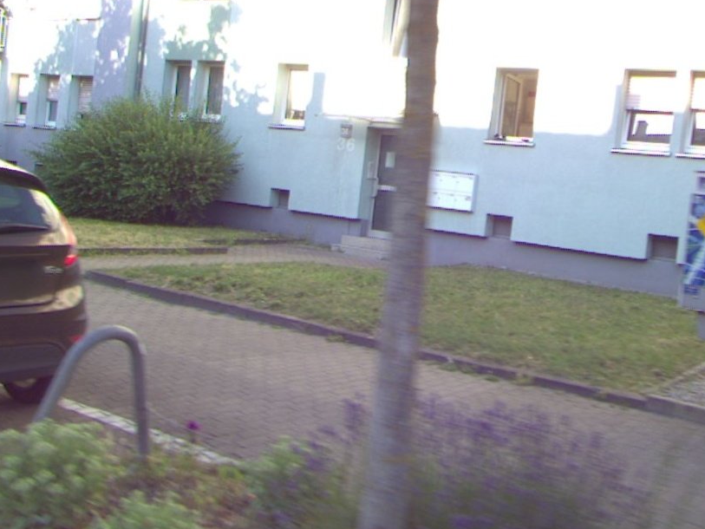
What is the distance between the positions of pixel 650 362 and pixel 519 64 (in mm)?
8729

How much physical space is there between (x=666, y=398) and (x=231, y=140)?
47.8 feet

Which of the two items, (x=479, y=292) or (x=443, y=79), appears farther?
(x=479, y=292)

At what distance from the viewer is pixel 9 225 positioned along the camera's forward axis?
460 cm

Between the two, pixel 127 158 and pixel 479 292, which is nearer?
pixel 479 292

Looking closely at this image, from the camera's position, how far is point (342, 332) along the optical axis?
8.37m

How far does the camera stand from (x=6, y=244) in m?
4.56

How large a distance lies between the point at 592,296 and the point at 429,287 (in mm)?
10573

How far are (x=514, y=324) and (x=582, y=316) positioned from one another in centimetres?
170

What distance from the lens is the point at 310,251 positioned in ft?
57.1

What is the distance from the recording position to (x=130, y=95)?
70.4ft

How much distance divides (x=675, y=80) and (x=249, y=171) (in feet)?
31.2

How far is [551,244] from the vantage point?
14.8m

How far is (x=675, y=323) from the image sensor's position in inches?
408

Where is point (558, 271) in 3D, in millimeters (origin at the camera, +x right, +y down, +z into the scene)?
(3652, 120, 14817)

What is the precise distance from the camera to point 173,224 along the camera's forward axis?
61.8 feet

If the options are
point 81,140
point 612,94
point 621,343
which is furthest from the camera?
point 81,140

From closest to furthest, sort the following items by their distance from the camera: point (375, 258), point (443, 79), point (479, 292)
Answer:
point (443, 79), point (479, 292), point (375, 258)

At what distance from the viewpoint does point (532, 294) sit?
11818 millimetres

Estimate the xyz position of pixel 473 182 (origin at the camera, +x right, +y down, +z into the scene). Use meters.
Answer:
(2.24, -1.44, 15.49)

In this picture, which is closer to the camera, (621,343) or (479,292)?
(621,343)

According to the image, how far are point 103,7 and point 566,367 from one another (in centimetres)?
1804

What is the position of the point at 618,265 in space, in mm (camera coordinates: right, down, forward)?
(4531, 21, 14127)
